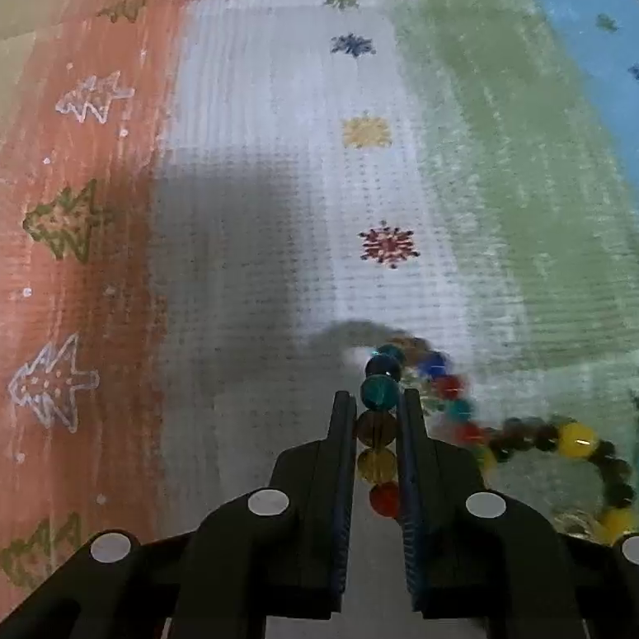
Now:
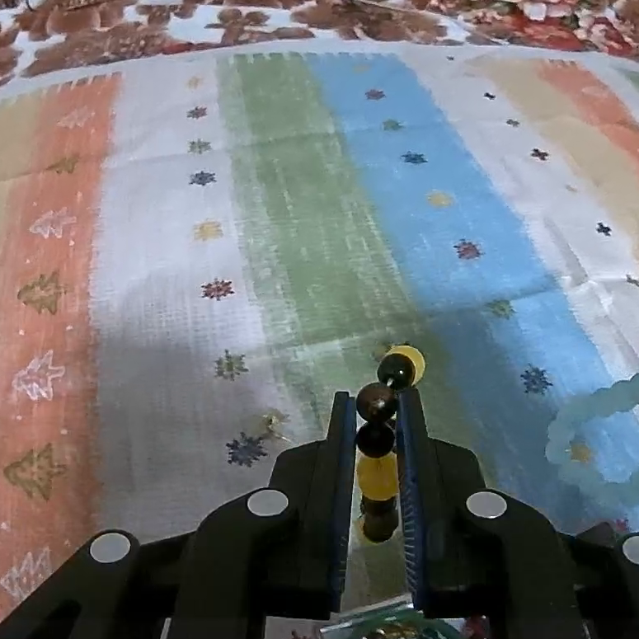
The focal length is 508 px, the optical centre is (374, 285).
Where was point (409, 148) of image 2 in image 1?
[635, 60]
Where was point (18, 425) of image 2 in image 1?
[19, 469]
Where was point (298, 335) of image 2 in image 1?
[525, 347]
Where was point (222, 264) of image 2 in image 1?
[393, 196]
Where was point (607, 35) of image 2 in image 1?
out of view
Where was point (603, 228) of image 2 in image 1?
out of view
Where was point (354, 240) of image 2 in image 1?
[594, 186]
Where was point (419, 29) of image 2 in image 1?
out of view
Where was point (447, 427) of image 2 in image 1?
out of view
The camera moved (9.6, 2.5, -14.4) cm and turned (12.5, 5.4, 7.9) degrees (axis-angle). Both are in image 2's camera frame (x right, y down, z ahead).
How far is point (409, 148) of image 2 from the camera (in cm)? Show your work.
Match in image 1: (635, 60)
Lens distortion: too large to triangulate
Estimated depth ≈ 47.4 cm
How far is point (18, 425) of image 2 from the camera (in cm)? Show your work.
Match in image 1: (19, 469)
Lens distortion: too large to triangulate
Estimated depth ≈ 25.1 cm
